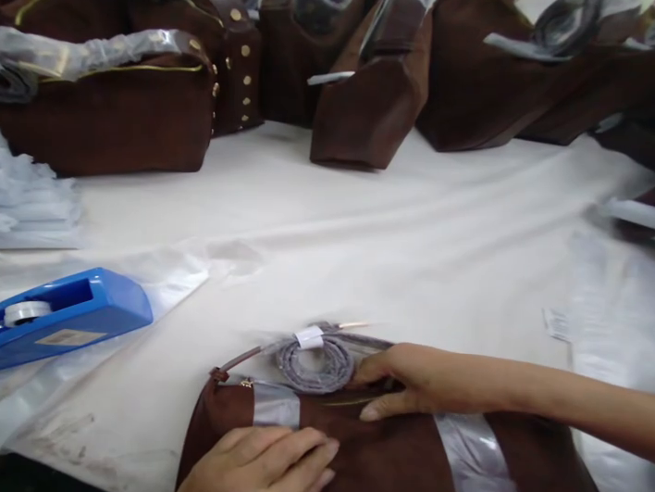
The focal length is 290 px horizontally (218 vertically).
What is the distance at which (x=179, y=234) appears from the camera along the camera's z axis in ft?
1.23

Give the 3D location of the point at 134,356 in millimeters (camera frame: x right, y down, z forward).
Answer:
(-219, 168, 269)

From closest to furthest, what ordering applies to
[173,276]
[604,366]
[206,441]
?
[206,441] < [173,276] < [604,366]

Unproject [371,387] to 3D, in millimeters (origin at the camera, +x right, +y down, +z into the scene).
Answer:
(46, 204, 312)

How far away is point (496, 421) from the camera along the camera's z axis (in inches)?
10.72

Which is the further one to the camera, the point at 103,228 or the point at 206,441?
the point at 103,228

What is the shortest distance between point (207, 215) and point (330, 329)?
11.04 inches

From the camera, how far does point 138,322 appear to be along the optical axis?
11.08 inches

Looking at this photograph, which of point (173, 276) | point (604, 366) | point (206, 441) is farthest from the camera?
point (604, 366)

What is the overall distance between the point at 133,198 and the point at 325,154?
31.4 cm

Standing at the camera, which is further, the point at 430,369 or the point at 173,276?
the point at 173,276

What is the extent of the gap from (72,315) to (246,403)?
198mm

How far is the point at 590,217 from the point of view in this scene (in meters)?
0.57

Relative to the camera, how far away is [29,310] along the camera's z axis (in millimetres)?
206

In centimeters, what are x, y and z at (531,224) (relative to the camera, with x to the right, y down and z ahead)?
(29.0, -3.5, 53.7)

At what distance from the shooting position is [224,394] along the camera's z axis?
0.24 m

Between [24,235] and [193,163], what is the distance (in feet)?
0.93

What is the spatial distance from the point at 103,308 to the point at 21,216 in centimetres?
23.2

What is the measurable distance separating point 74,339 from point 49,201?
0.839ft

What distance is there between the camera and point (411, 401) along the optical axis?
0.838ft

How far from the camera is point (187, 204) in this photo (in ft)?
1.39

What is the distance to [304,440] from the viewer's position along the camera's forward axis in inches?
8.10

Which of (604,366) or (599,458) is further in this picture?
(604,366)
